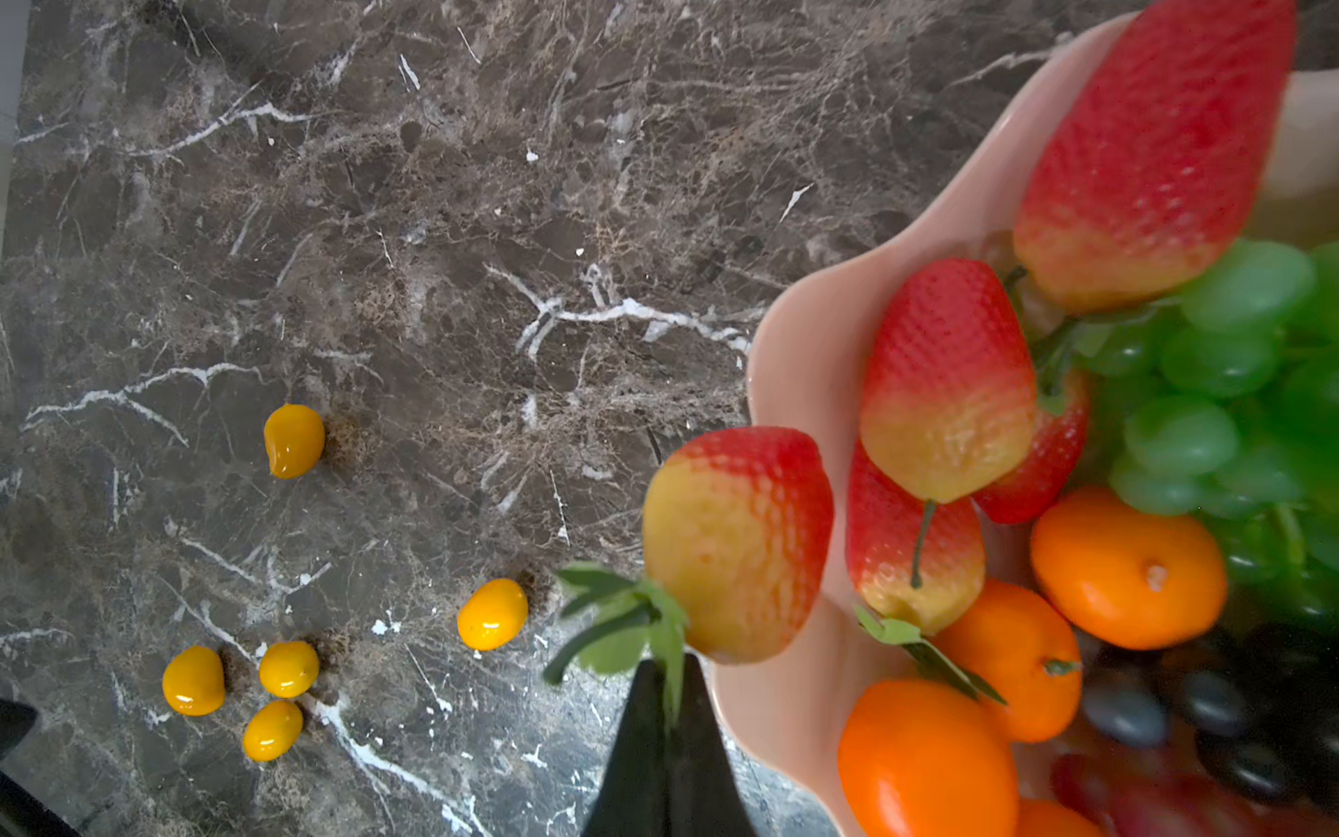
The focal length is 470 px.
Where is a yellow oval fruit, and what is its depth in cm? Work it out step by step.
Pixel: (490, 620)
Edge pixels: (461, 636), (524, 594)
Size in the image = √((524 − 461)² + (636 − 594)²) = 76 px
True size ≈ 3.5 cm
Distance = focal length × true size ÷ size in the image = 470 × 3.5 ÷ 76 = 21.6 cm
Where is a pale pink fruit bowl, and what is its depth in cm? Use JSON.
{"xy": [788, 699], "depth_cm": 13.7}
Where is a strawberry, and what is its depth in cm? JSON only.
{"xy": [1146, 178], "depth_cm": 9.3}
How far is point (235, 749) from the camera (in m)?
0.299
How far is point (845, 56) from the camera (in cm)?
19.3
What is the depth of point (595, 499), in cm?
22.2
